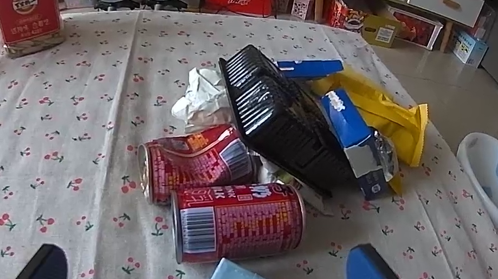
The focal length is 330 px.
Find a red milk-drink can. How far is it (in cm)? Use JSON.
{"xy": [235, 223], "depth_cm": 20.4}
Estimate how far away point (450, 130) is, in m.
0.908
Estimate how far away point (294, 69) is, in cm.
30.9
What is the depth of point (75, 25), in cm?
45.2
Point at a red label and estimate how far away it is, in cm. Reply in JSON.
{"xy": [28, 12], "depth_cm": 35.7}
